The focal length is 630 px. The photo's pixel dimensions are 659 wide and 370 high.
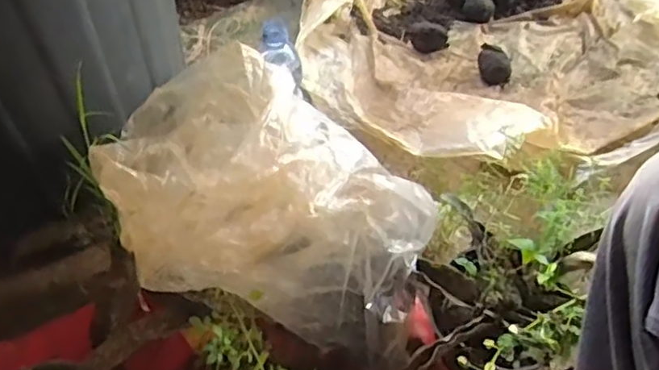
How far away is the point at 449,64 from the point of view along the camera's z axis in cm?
104.9

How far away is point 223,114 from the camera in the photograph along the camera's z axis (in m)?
0.67

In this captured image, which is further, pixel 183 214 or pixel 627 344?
pixel 183 214

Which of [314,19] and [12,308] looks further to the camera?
[314,19]

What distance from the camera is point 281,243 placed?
56.8cm

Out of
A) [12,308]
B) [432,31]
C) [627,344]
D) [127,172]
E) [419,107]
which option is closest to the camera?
[627,344]

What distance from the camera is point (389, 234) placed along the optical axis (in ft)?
2.07

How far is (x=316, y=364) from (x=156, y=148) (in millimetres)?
306

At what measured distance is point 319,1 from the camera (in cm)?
110.8

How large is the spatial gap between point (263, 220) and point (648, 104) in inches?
27.59

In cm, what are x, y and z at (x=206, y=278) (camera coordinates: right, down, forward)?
(-11.4, 8.7, 58.4)

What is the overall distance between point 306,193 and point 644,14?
0.82 metres

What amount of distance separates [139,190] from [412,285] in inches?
11.87

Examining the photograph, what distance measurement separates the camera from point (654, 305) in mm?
394

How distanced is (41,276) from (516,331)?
2.005 feet

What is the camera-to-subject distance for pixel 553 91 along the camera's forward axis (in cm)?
101.7

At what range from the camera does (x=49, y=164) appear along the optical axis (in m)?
0.69

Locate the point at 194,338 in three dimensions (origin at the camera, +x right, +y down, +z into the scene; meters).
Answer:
(-0.168, 0.192, 0.784)

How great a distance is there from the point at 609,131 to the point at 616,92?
4.15 inches

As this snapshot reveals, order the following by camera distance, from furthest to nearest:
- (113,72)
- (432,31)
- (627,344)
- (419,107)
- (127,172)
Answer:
(432,31)
(419,107)
(113,72)
(127,172)
(627,344)

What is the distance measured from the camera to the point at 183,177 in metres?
0.67

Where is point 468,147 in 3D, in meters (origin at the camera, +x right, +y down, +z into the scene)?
(0.181, -0.048, 0.819)

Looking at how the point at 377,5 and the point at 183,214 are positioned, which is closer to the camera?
the point at 183,214
